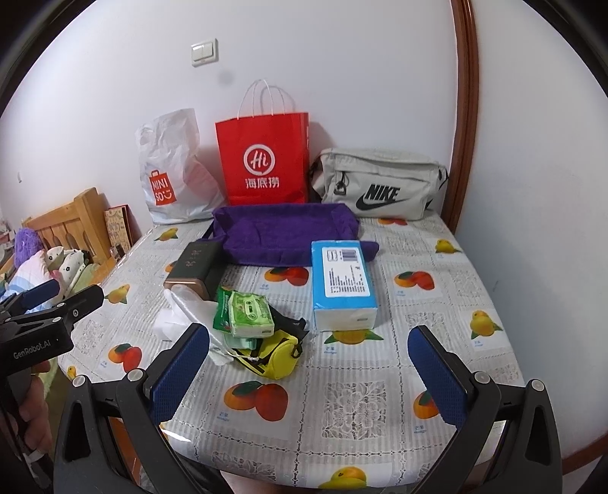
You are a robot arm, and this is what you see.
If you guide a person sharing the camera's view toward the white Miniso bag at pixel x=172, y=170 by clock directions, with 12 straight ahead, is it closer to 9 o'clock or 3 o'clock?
9 o'clock
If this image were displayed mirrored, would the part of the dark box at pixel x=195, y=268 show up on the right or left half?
right
